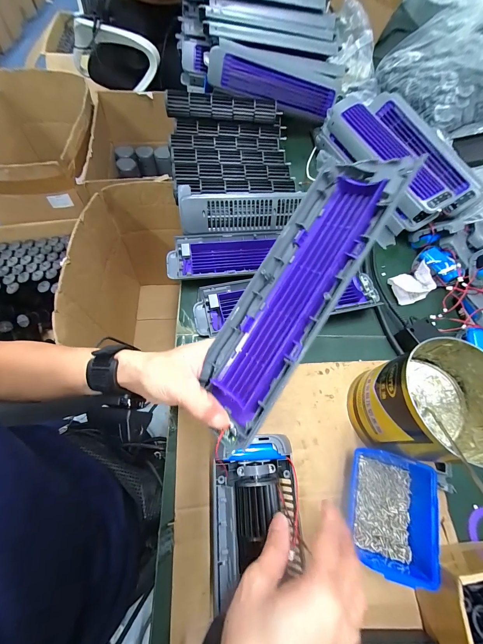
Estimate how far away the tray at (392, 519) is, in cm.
29.3
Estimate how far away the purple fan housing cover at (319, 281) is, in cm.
22.8
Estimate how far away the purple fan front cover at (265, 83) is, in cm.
53.3
